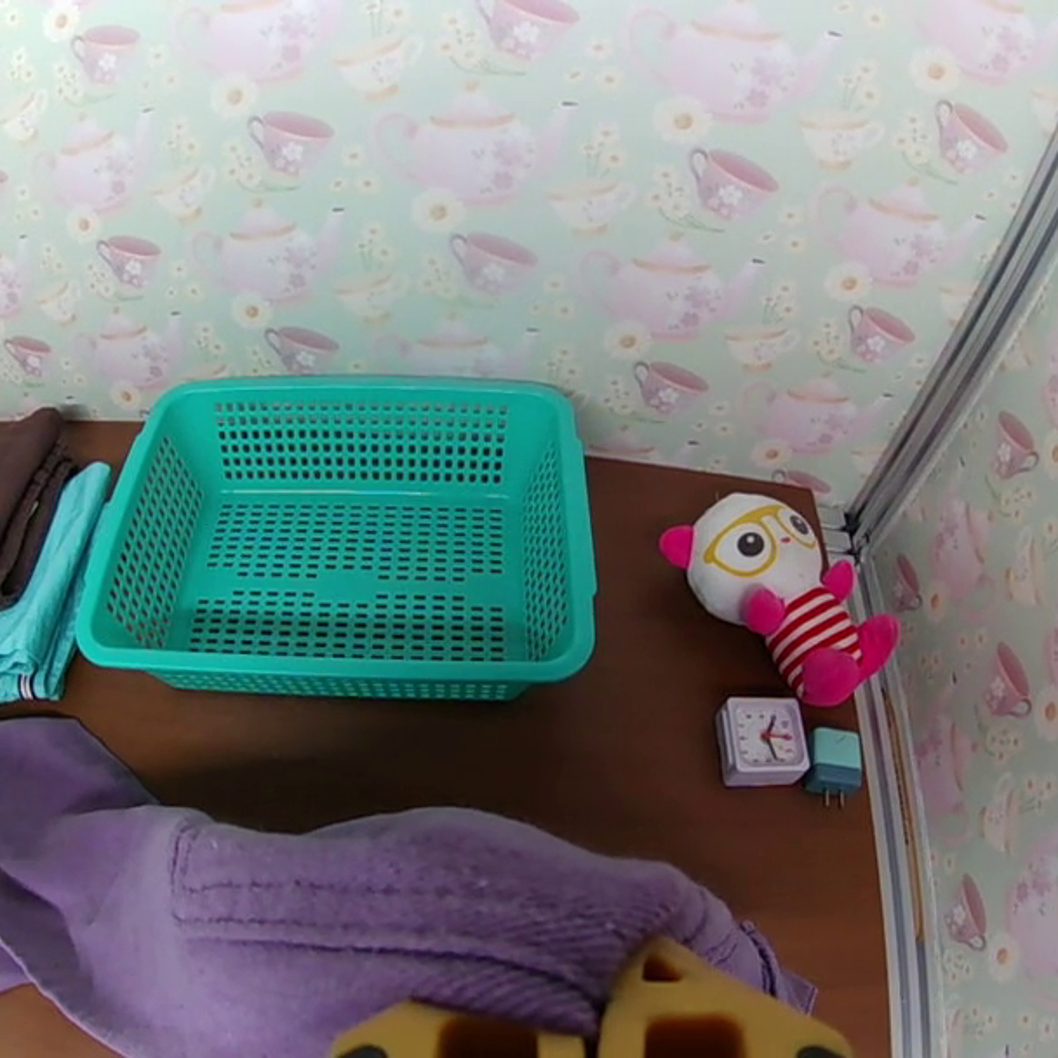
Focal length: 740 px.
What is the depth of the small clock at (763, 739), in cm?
55.7
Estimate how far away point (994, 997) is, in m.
0.431
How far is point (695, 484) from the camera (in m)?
0.694
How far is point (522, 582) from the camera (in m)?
0.588
